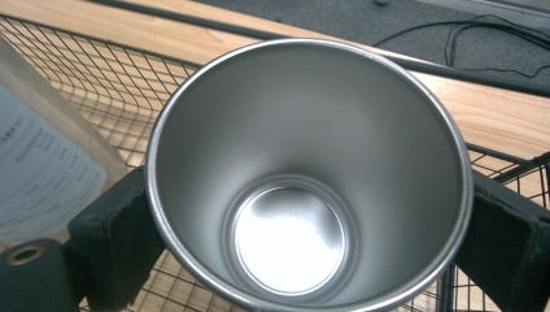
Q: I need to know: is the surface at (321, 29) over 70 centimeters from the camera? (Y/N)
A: Y
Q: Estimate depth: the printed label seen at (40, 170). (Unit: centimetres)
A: 13.6 centimeters
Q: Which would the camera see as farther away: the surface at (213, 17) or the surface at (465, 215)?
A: The surface at (213, 17)
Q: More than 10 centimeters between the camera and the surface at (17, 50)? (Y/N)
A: Y
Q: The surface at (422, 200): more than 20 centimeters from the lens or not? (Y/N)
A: N
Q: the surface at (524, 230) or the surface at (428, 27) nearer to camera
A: The surface at (524, 230)
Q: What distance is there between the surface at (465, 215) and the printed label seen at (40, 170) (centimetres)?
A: 17.3 centimeters
